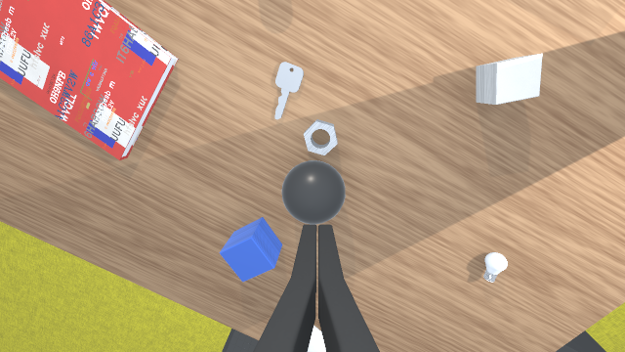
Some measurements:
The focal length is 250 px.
Is the book at pixel (x=84, y=66) more than 600 mm from where the picture was taken? Nope
Give the depth of the plug at pixel (x=316, y=341) relative to the camera. Roughly is fine. 352 mm
camera to pixel (x=397, y=245) distance pls
Roughly is fine. 313 mm
How far away from the viewer does pixel (x=249, y=76) sit? Roughly is fine. 260 mm
What is the distance between the camera and the key at pixel (x=287, y=84)? Roughly is fine. 256 mm
Can you tell me whether the ball at pixel (x=313, y=192) or the bulb at pixel (x=494, y=265) is closer to the camera? The ball
